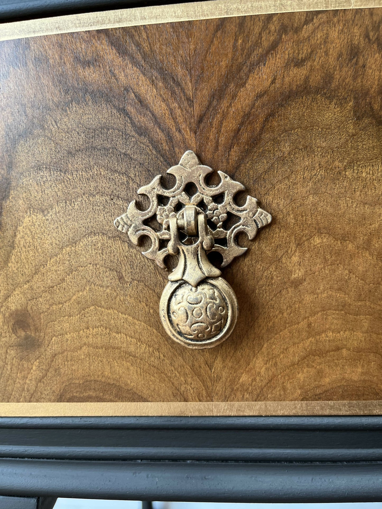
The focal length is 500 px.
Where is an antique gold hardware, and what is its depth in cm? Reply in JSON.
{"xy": [199, 228], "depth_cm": 20.3}
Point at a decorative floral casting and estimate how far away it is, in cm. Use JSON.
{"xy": [212, 211], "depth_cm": 21.0}
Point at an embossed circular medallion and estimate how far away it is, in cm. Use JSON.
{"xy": [199, 312], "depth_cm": 20.1}
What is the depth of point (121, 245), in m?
0.217
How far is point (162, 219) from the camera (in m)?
0.212
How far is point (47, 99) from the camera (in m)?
0.208
